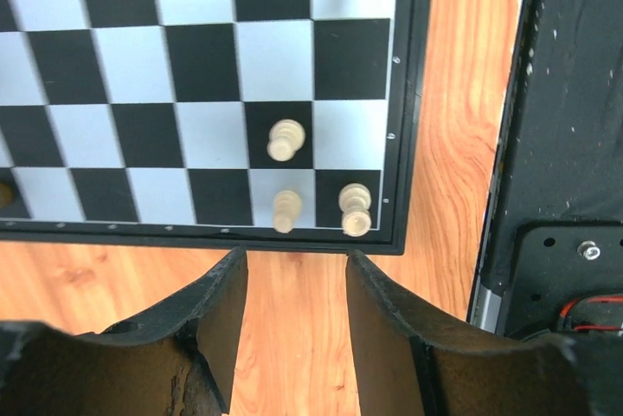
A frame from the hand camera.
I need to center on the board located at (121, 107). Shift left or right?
left
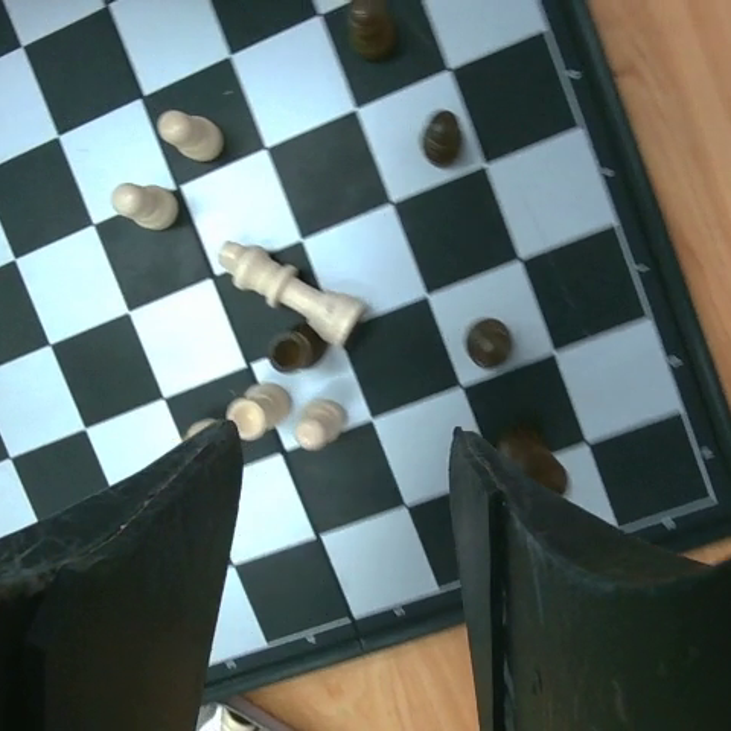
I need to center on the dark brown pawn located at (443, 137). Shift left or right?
right
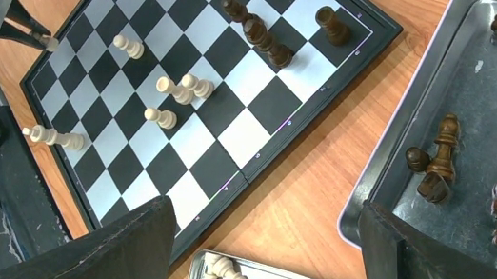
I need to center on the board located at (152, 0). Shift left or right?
left
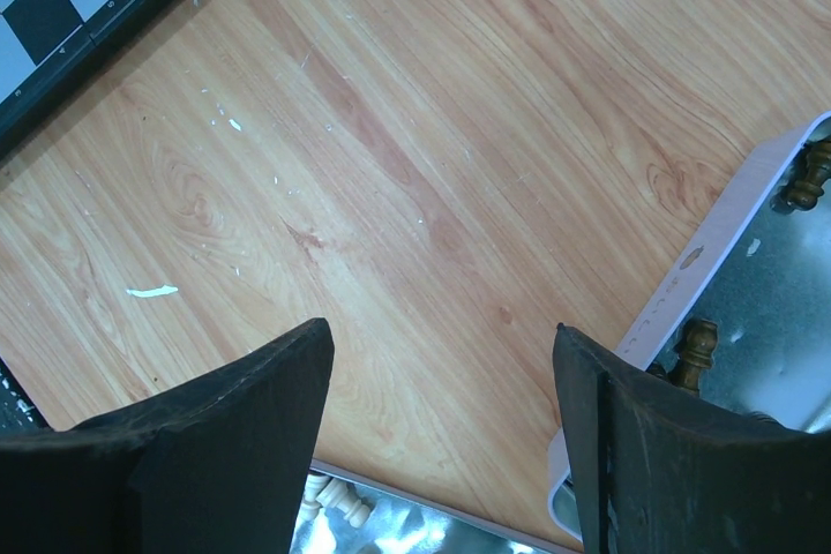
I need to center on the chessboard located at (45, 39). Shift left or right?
left
